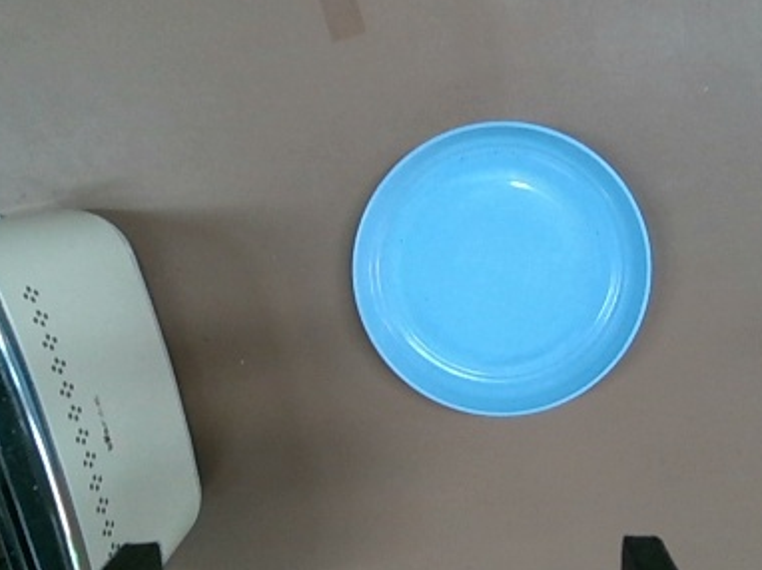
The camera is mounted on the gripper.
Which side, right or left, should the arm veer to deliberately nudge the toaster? left
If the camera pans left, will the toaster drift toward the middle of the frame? yes
